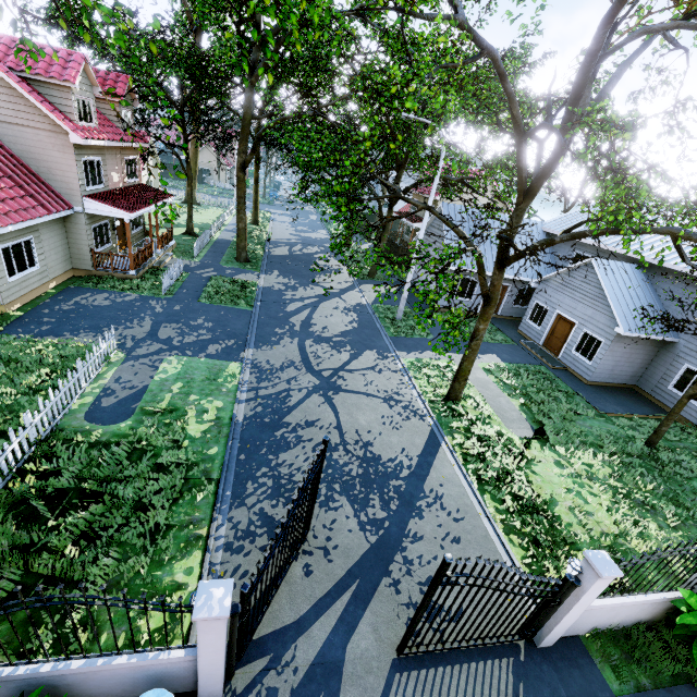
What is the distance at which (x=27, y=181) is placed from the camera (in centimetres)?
1455

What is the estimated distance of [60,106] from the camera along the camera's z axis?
48.8ft

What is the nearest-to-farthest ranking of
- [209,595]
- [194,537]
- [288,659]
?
1. [209,595]
2. [288,659]
3. [194,537]

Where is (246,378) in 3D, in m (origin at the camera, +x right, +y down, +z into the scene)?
(-3.82, 1.12, 13.08)

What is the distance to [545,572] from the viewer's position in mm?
8391

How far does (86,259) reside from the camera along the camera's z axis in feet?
57.3

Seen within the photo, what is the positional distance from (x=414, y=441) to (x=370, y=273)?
18913mm

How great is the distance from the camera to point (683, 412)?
15.9 m

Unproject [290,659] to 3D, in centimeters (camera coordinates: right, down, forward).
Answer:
(-101, 538, 603)

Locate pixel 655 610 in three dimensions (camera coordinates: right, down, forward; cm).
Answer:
(641, 548, 729)

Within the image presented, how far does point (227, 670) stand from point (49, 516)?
16.2ft

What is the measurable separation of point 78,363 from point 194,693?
8.81m

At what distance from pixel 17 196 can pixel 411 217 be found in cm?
3383

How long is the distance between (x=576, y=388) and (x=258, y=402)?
15007mm

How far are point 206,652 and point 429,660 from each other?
4120mm

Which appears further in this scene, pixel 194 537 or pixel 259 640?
pixel 194 537

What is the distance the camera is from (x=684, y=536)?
9820 millimetres

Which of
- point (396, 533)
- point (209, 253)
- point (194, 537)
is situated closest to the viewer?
point (194, 537)

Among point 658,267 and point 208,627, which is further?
point 658,267

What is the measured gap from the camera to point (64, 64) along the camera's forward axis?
1457cm

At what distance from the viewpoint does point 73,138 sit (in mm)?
14883

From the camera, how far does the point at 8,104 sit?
46.6ft

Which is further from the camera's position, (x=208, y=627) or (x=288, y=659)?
(x=288, y=659)
